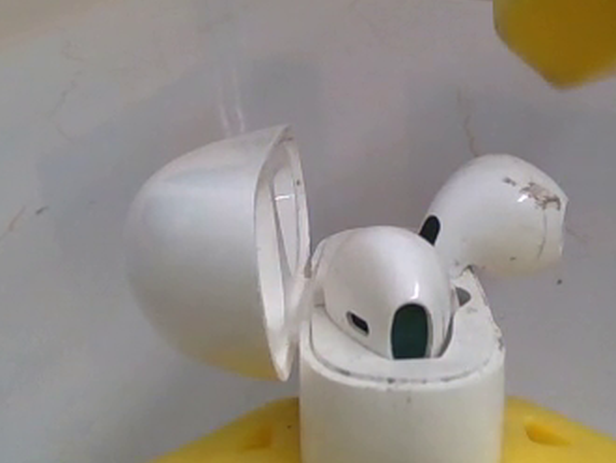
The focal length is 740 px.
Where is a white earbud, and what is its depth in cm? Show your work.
Position in the image: (385, 288)
Opposite edges: (318, 293), (452, 293)
Apparent size = 452 - 318 = 134 px
Physical size ≈ 1.4 cm
Distance from the camera = focal length * physical size / apparent size = 740 * 1.4 / 134 = 7.7 cm
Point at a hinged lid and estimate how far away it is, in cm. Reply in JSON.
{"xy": [221, 219], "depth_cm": 7.4}
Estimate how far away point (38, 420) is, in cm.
26.1
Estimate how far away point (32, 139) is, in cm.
45.2
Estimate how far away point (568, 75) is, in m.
0.110
